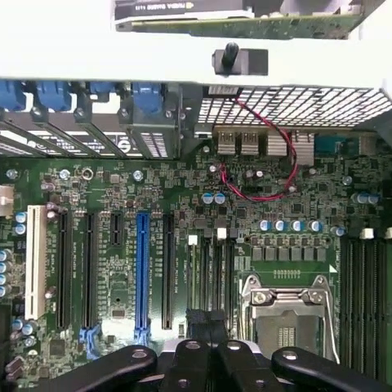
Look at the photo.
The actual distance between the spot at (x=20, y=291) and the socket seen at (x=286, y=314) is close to 0.216 m.
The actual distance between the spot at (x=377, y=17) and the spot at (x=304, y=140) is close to 0.087 m.
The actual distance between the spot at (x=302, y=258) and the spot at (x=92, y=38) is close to 0.223 m.
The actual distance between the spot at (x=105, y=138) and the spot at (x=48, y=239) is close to 0.116 m.
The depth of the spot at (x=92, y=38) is 0.110 m.
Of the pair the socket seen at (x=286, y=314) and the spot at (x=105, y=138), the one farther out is the socket seen at (x=286, y=314).
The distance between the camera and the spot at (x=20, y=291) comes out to 0.253 m.
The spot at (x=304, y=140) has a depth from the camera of 0.239 m.
